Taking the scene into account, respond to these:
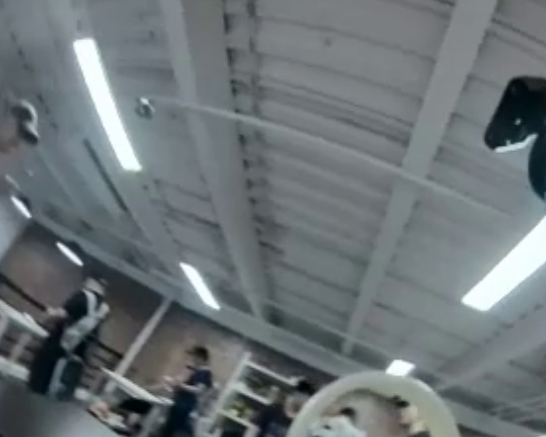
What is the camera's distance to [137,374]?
438.2 cm

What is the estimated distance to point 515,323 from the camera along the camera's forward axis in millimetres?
2152

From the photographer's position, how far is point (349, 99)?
1874 mm

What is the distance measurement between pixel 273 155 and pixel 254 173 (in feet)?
1.144

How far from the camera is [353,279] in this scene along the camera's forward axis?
3.206 meters

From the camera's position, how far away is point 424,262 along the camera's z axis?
2399mm

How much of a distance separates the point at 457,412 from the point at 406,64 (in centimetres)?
463.2

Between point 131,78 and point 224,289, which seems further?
point 224,289

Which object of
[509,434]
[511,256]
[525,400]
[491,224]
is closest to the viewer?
[511,256]

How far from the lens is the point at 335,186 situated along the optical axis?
2.442 metres

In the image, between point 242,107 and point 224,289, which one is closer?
point 242,107

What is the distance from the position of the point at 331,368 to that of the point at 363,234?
273.5cm

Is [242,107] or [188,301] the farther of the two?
[188,301]

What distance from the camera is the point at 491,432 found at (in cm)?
291.7

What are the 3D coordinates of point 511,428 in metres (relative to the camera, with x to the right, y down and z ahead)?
(3.670, 3.263, 2.884)

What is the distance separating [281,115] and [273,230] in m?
1.405

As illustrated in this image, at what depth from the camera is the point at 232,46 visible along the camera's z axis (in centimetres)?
206.8

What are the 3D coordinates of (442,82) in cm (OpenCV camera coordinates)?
(71.6, -66.9, 121.4)

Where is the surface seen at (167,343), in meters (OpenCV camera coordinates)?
(-1.831, 1.942, 4.736)

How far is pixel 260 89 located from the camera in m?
2.202

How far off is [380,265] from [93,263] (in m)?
5.500

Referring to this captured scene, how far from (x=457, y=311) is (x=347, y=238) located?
4.697ft

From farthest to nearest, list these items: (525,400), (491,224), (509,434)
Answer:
(509,434)
(525,400)
(491,224)
